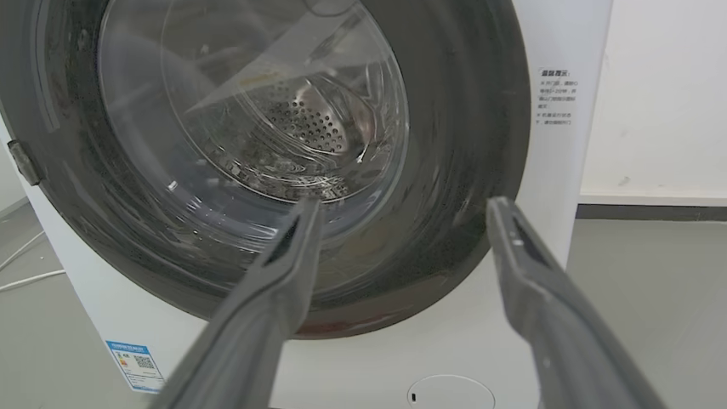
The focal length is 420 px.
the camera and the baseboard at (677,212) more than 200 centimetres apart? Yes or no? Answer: No
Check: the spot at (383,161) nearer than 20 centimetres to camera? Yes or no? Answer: No
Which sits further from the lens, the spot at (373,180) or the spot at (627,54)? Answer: spot at (627,54)
